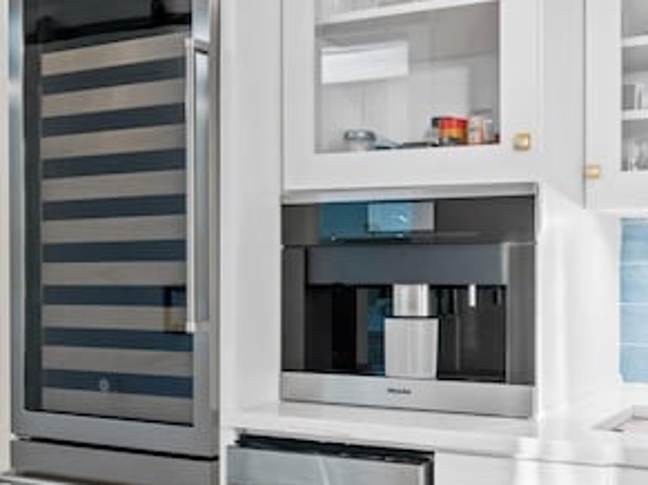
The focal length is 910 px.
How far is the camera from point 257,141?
2152mm

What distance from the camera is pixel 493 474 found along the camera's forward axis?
1699 mm

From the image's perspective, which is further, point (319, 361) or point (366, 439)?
point (319, 361)

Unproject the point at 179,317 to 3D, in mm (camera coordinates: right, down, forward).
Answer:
(-323, 171, 2151)

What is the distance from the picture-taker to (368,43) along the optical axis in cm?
220

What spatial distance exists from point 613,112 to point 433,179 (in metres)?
0.44

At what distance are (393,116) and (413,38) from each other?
189 millimetres

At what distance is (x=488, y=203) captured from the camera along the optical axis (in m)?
1.98

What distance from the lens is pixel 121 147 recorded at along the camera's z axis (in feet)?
7.40

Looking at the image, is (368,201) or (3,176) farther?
(3,176)

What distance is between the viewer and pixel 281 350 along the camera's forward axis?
2.23 metres

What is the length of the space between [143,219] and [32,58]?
1.77ft

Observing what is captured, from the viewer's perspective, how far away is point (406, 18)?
2145 mm

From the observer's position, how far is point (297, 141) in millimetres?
2206

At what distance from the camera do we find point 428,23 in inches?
83.1

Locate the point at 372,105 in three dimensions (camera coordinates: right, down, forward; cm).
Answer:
(12, -33, 221)

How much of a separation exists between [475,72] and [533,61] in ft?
0.60

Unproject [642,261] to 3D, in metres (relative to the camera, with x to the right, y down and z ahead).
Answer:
(0.83, 0.05, 2.30)

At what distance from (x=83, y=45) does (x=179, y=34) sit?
295 millimetres

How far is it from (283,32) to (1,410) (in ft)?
4.03
